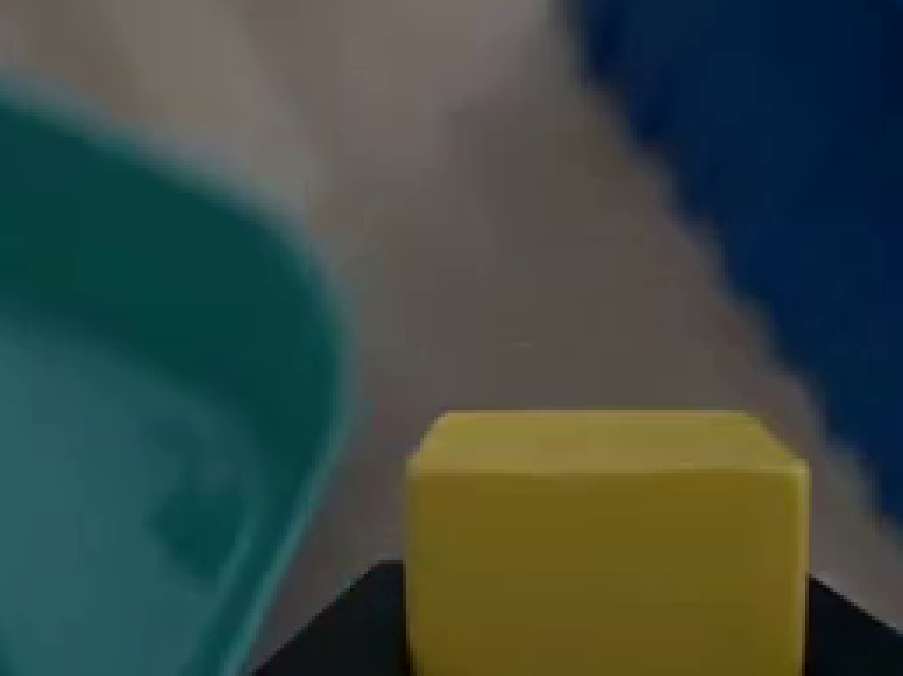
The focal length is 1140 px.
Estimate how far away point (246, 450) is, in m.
0.361
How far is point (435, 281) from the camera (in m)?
0.391
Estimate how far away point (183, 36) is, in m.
0.406
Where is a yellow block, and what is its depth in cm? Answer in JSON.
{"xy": [603, 523], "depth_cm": 8.3}
